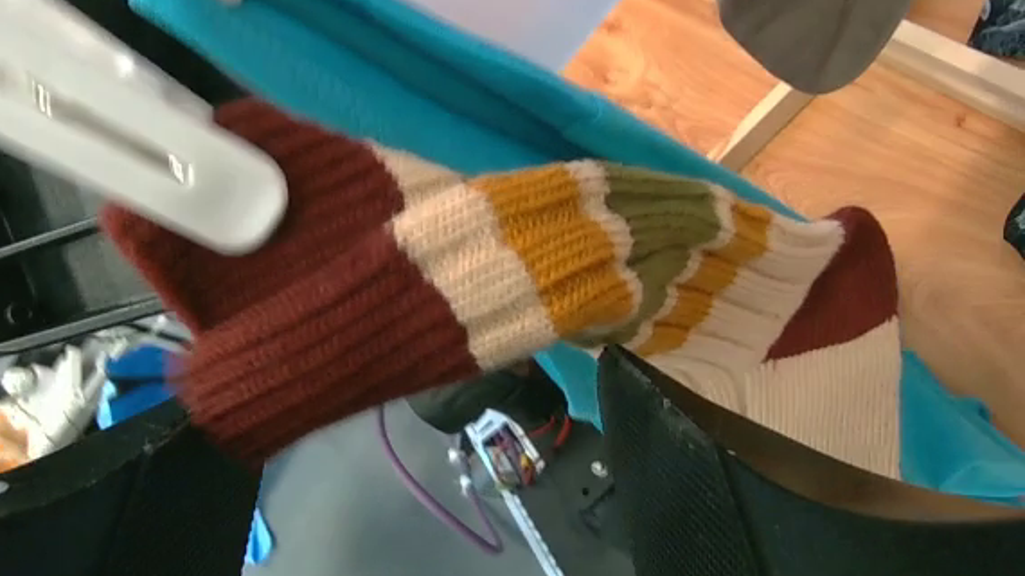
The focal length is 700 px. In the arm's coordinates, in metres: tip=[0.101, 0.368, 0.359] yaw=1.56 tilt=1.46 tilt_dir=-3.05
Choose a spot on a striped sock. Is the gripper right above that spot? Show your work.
Striped sock: pixel (486, 263)
Where the gripper would land: (436, 364)
Gap right in the image: about 0.033 m
Gap up in the image: about 0.000 m
Image right, in the arm's axes = (cos(yaw), sin(yaw)) = (cos(1.56), sin(1.56)) = (0.011, 1.000)
Image up, in the arm's axes = (-sin(yaw), cos(yaw)) = (-1.000, 0.011)
Move = gap right * image right + gap up * image up = 0.033 * (0.011, 1.000) + 0.000 * (-1.000, 0.011) = (0.000, 0.033) m
New position = tip + move = (0.101, 0.368) + (0.000, 0.033) = (0.101, 0.401) m
Length of the move = sqrt(0.000^2 + 0.033^2) = 0.033 m
Lined up (within 0.02 m)? 0.033 >= 0.02, so no
